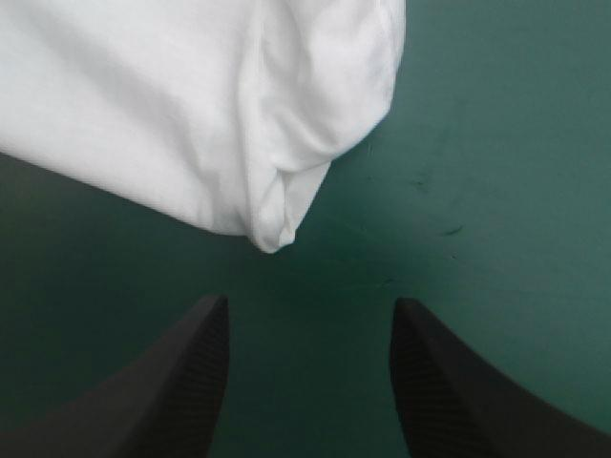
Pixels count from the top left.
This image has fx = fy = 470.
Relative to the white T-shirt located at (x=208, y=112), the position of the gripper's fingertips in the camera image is lower.
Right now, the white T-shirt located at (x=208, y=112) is 9 centimeters from the gripper tips.
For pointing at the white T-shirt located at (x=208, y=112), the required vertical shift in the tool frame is up.
